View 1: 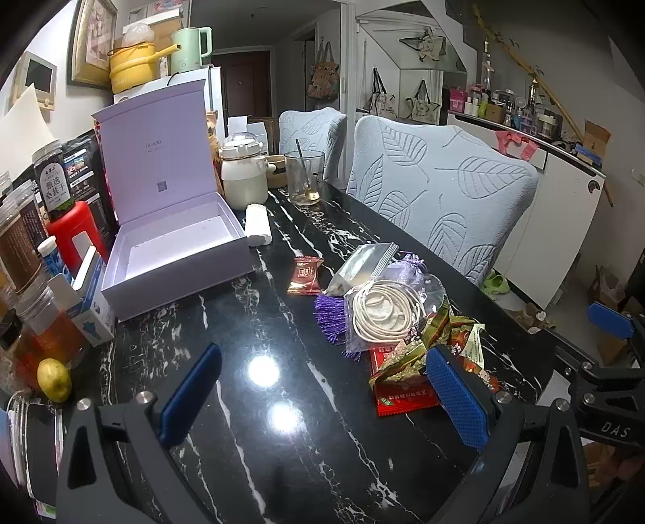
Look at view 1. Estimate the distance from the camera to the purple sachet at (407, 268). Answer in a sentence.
From the lens, the purple sachet at (407, 268) is about 0.293 m away.
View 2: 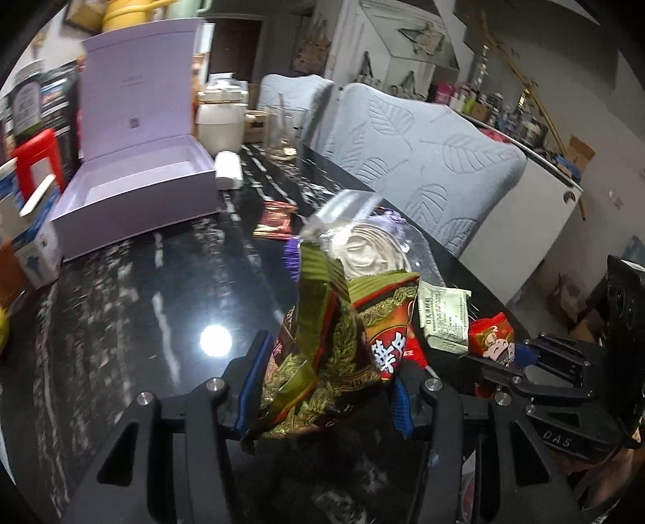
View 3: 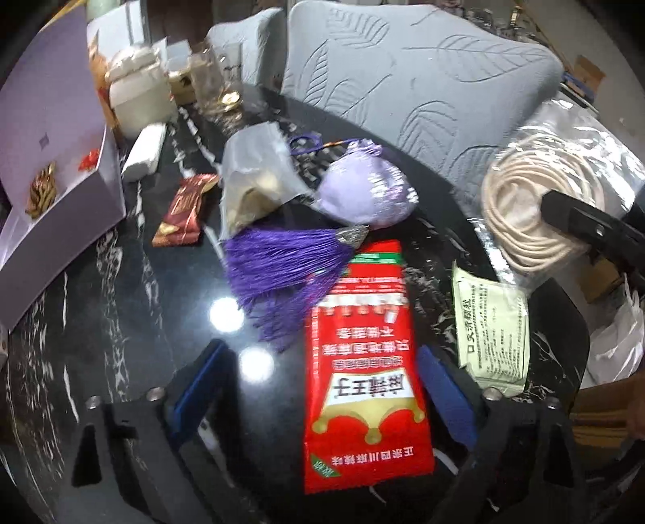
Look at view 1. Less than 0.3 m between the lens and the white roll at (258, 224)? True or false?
false
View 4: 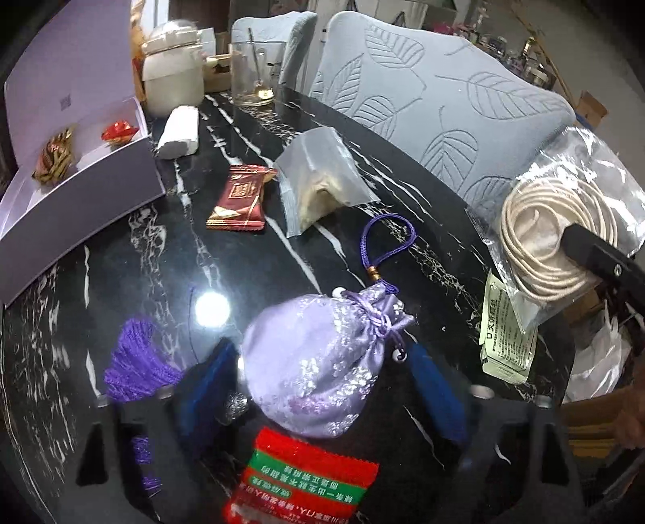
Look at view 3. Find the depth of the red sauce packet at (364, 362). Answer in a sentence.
The image puts the red sauce packet at (364, 362) at a depth of 0.105 m.
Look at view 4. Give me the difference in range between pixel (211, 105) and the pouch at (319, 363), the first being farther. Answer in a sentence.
The distance from the camera to pixel (211, 105) exceeds that to the pouch at (319, 363) by 0.216 m.
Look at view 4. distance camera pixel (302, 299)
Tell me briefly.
In camera coordinates, pixel (302, 299) has a depth of 0.109 m.
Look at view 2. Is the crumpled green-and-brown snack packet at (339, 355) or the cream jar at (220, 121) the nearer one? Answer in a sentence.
In the depth comparison of the crumpled green-and-brown snack packet at (339, 355) and the cream jar at (220, 121), the closer one is the crumpled green-and-brown snack packet.
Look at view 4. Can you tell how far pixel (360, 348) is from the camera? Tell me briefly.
Pixel (360, 348) appears at a camera distance of 0.096 m.
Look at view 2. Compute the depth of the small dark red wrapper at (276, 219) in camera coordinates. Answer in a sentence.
The small dark red wrapper at (276, 219) lies at roughly 0.280 m from the camera.
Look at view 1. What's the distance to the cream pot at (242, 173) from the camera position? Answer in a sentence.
In camera coordinates, the cream pot at (242, 173) has a depth of 0.443 m.
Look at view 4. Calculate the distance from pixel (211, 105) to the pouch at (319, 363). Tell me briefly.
Straight-line distance, pixel (211, 105) to the pouch at (319, 363): 0.416 m.
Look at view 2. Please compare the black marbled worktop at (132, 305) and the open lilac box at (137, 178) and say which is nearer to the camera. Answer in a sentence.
The nearer to the camera, of the black marbled worktop at (132, 305) and the open lilac box at (137, 178), is the black marbled worktop.
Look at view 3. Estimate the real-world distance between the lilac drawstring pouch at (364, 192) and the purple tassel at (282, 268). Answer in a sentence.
The real-world distance between the lilac drawstring pouch at (364, 192) and the purple tassel at (282, 268) is approximately 0.064 m.
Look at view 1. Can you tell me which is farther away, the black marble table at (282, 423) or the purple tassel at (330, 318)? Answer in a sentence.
Seen from the camera, of the black marble table at (282, 423) and the purple tassel at (330, 318) the further one is the purple tassel.
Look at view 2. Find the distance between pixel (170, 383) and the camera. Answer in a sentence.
Judging by eye, pixel (170, 383) is 0.135 m from the camera.
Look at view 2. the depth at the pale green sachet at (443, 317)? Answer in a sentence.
Seen from the camera, the pale green sachet at (443, 317) lies at a depth of 0.213 m.
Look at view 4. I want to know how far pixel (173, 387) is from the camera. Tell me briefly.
Pixel (173, 387) sits 0.068 m from the camera.
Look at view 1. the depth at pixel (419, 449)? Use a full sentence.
The distance between the camera and pixel (419, 449) comes out to 0.159 m.
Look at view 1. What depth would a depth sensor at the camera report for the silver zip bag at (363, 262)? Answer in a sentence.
The depth of the silver zip bag at (363, 262) is 0.280 m.
